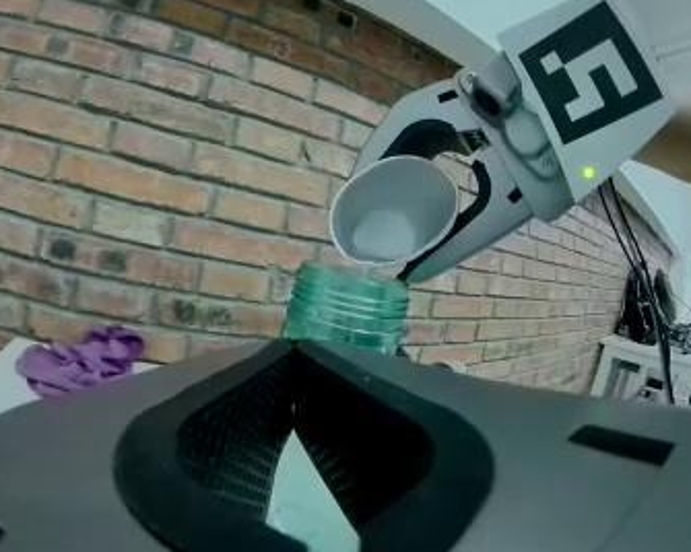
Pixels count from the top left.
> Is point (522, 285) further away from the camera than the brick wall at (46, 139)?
Yes.
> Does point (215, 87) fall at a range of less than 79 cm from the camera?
Yes.
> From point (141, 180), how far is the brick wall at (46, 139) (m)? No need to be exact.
0.16 m.
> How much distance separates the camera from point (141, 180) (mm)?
364 mm.
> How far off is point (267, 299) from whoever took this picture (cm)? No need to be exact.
50 cm.
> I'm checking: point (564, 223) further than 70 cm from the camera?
Yes.
